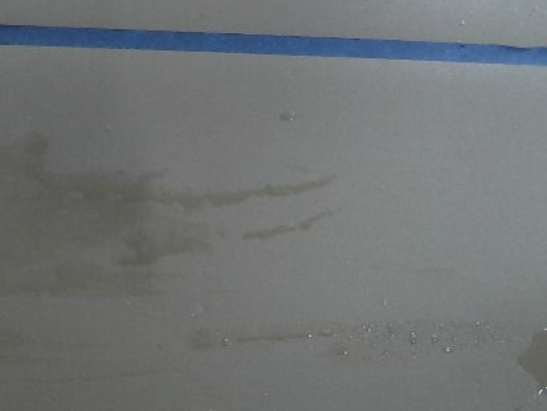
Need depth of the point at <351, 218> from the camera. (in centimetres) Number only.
31.6
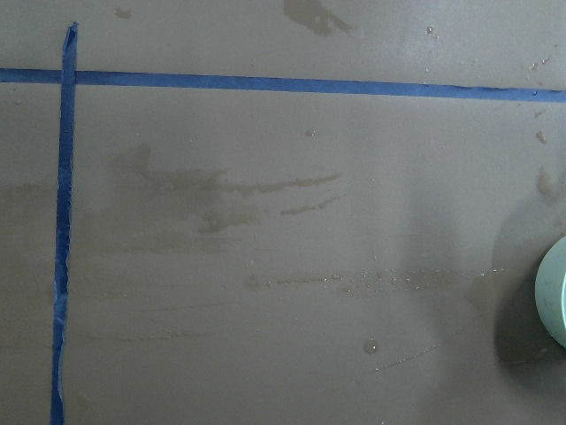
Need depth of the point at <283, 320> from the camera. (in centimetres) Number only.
30.8
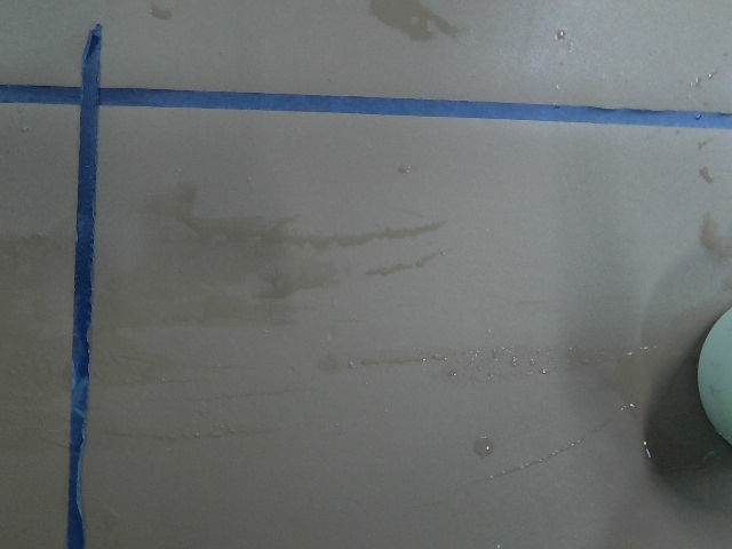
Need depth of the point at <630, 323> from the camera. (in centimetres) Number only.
31.7
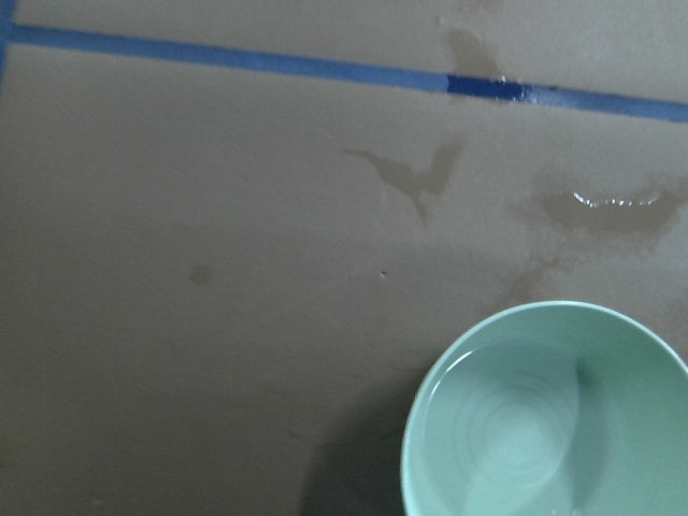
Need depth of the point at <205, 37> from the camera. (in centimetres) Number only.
23.4
